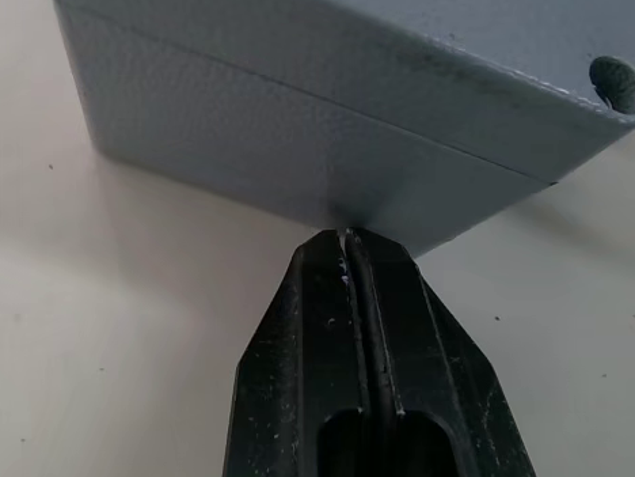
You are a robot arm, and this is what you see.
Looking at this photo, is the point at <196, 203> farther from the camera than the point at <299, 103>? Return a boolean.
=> True
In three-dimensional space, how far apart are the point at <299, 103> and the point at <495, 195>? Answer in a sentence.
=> Taking depth into account, the point at <299, 103> and the point at <495, 195> are 31 millimetres apart.
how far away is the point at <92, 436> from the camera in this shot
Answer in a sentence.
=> The distance between the lens and the point at <92, 436> is 89 millimetres.
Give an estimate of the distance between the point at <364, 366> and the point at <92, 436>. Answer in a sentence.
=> The distance separating the point at <364, 366> and the point at <92, 436> is roughly 53 millimetres.
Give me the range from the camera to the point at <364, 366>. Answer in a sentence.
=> The point at <364, 366> has a depth from the camera of 64 millimetres.
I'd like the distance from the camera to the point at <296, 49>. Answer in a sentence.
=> The distance between the lens and the point at <296, 49> is 59 millimetres.
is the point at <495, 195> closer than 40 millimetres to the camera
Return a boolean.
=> False
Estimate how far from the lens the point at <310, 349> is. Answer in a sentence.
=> The picture puts the point at <310, 349> at a depth of 64 millimetres.
